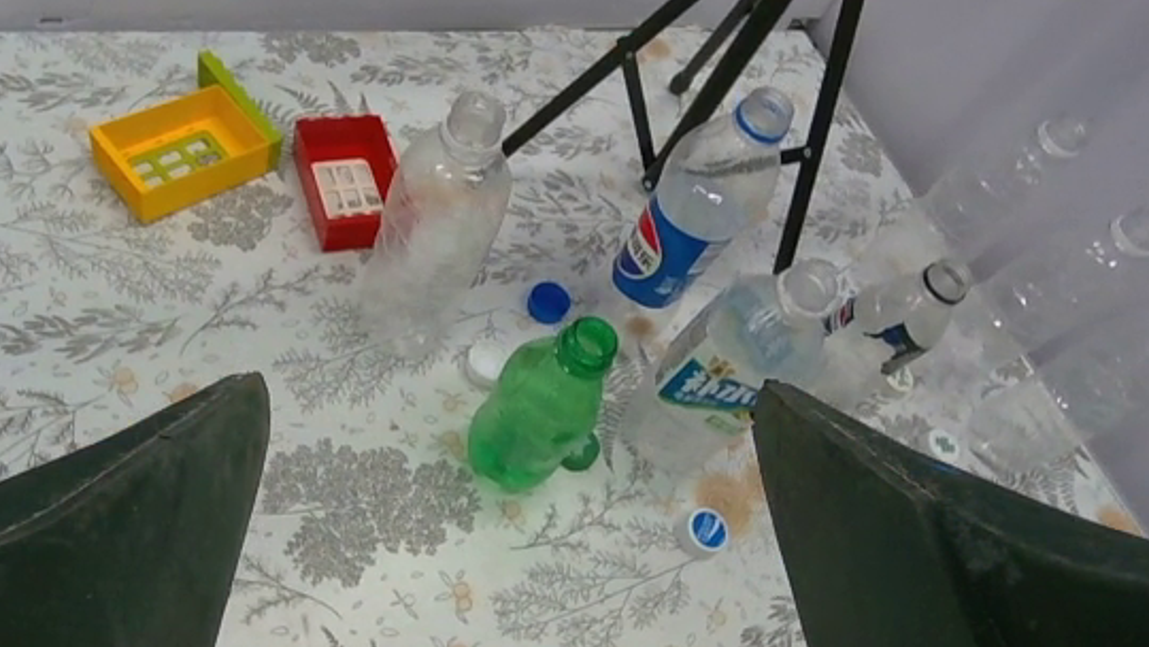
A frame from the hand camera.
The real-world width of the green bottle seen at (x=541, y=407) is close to 2.5 in.
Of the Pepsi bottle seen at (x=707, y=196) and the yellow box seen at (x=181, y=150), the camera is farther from the yellow box.
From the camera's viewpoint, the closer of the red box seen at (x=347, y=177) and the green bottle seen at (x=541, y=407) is the green bottle.
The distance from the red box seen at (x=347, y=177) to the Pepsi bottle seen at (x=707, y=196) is 11.0 in.
